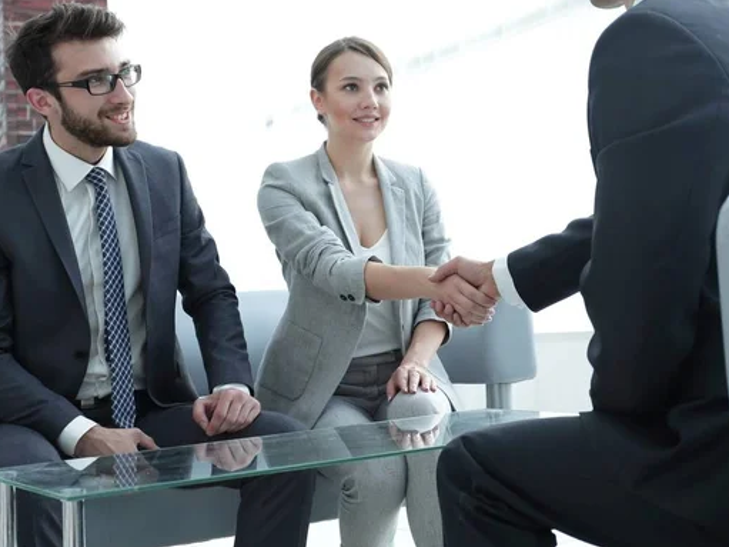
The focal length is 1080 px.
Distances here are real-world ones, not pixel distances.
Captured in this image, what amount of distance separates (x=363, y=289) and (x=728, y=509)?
1.26m

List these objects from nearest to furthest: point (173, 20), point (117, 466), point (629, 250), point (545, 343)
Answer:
point (629, 250)
point (117, 466)
point (545, 343)
point (173, 20)

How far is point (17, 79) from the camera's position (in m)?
2.52

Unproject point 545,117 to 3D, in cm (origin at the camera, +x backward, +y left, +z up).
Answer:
(-426, -71, 61)

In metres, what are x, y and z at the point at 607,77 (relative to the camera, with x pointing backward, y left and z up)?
(-1.38, -0.31, 0.25)

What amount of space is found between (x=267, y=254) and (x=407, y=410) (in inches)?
174

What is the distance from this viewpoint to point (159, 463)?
1784 mm

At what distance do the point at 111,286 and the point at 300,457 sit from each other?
2.52ft

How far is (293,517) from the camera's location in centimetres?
211

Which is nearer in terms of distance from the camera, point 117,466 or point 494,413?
point 117,466

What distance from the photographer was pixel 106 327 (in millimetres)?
2356

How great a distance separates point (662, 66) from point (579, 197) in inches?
113

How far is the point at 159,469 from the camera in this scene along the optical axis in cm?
173

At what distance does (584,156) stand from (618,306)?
113 inches

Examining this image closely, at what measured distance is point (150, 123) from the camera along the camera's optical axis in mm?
7121

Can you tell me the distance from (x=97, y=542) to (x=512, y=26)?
9.66ft

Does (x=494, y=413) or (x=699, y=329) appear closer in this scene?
(x=699, y=329)

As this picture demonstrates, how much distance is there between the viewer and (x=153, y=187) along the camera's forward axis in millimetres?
2524

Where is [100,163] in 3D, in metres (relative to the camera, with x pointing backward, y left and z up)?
(-2.47, 0.61, 0.25)

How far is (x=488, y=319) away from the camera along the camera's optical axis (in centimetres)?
235

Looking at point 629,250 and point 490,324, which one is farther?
point 490,324

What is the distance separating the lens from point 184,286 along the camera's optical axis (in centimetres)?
260

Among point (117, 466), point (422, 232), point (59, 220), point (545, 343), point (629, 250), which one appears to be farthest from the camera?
point (545, 343)
